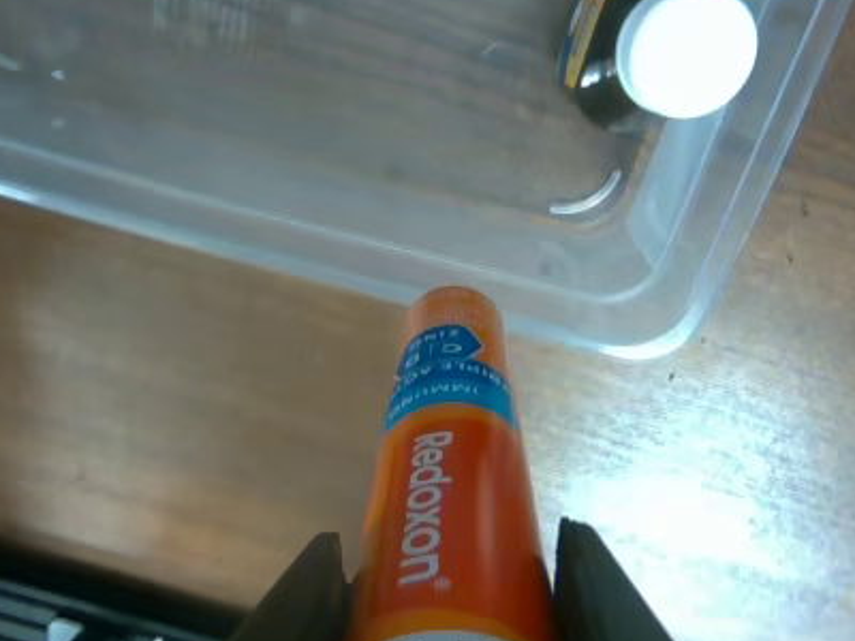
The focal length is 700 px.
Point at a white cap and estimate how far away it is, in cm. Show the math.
Position in the image: (687, 39)
Edge pixels: (640, 3), (732, 95)
Size in pixels = √((732 - 640)² + (95 - 3)²) = 130 px
Actual size ≈ 3.1 cm
Distance = focal length × actual size / size in pixels = 700 × 3.1 / 130 = 16.7 cm
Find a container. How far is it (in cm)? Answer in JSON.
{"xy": [272, 97], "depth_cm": 29.0}
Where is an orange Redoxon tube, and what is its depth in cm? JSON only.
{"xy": [454, 639], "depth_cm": 7.3}
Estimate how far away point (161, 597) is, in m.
0.418
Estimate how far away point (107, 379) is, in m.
0.359
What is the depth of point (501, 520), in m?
0.090
